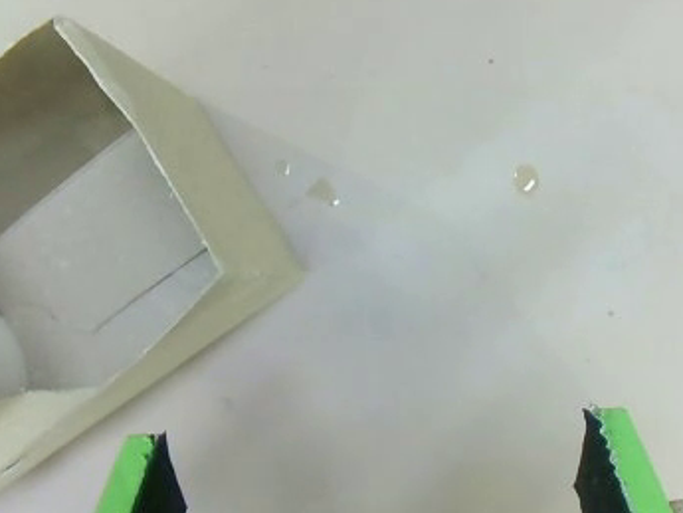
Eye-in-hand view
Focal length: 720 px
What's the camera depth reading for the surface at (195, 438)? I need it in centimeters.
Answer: I'd estimate 25.1 centimetres.
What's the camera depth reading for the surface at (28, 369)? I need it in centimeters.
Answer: I'd estimate 26.4 centimetres.
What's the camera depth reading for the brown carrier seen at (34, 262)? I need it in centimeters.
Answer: I'd estimate 26.5 centimetres.
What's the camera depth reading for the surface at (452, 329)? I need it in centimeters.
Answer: I'd estimate 23.7 centimetres.
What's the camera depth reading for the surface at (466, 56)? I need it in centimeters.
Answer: I'd estimate 24.0 centimetres.
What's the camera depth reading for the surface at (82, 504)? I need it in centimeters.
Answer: I'd estimate 25.7 centimetres.
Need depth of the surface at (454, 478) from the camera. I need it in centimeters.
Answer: Roughly 23.4 centimetres.
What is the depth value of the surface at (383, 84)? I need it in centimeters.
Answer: Depth: 24.5 centimetres.
